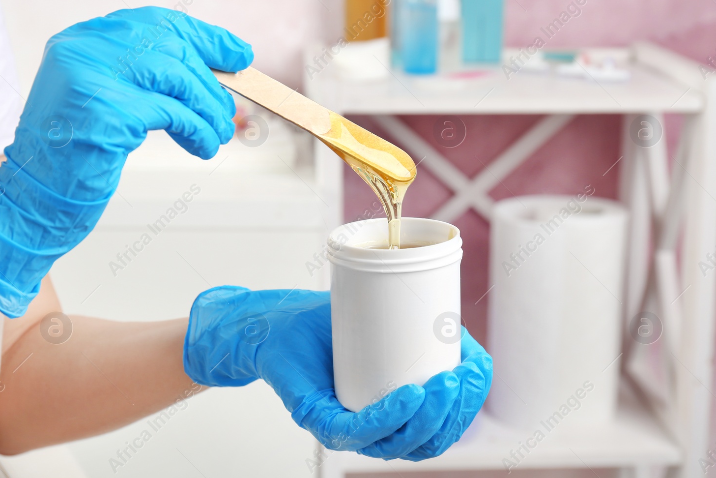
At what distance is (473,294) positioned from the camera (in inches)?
63.7

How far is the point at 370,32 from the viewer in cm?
140

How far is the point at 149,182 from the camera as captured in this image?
1217 mm

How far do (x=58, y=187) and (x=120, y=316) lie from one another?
64 centimetres

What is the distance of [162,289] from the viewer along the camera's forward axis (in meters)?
1.17

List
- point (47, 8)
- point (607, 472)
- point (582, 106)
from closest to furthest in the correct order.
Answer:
point (582, 106) < point (47, 8) < point (607, 472)

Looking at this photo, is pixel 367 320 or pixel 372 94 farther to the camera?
pixel 372 94

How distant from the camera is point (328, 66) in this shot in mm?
1279

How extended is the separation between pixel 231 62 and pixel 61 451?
57 cm

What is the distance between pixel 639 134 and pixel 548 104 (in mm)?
438

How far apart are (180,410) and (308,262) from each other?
0.33m

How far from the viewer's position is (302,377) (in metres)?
0.66

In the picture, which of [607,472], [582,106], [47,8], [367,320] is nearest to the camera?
[367,320]

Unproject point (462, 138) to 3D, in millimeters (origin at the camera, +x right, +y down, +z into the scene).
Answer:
(223, -214, 1535)

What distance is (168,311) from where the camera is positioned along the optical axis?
1.18 meters

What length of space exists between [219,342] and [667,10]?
1.23m

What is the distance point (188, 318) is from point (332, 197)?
16.1 inches

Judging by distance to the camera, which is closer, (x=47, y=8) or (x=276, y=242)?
(x=276, y=242)

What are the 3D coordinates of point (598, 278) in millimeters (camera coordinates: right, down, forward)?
(423, 69, 1274)

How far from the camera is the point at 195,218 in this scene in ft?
3.72

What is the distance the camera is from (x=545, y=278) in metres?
1.27

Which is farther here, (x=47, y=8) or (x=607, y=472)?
(x=607, y=472)

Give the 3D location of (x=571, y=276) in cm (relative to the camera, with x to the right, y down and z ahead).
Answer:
(37, 6, 127)
